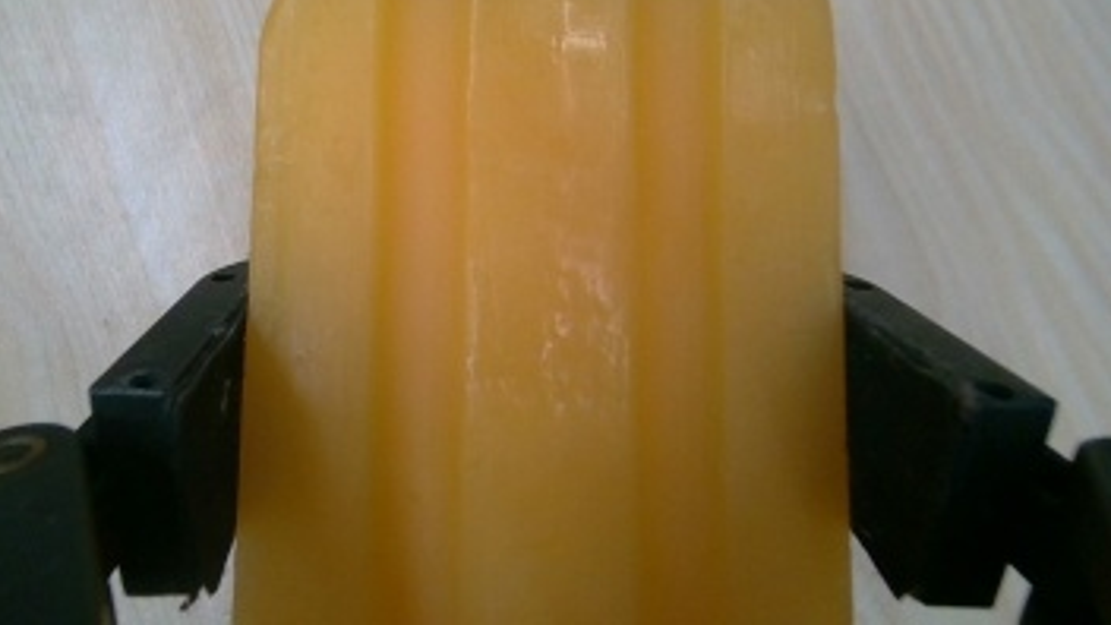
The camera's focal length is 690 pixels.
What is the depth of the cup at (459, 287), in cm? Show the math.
Real size ~ 6.8 cm
Opposite edges: (250, 287), (841, 287)
Apparent size = 841 - 250 = 591 px
Depth = focal length * real size / apparent size = 690 * 6.8 / 591 = 7.9 cm
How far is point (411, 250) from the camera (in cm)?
7.8
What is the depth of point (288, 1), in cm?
8.2
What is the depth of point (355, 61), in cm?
8.0
